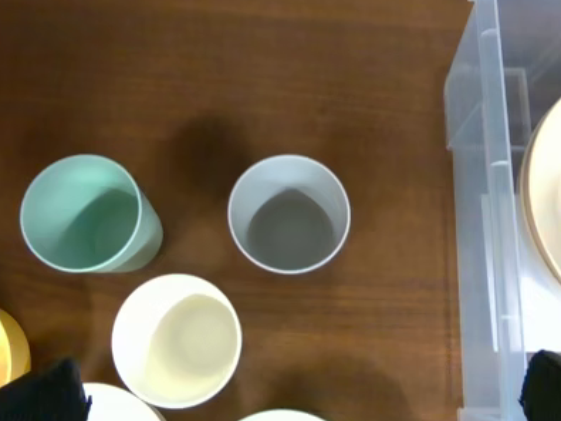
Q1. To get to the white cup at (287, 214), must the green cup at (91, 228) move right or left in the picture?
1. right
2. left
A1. 1

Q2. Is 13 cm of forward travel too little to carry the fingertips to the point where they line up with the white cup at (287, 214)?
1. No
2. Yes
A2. 2

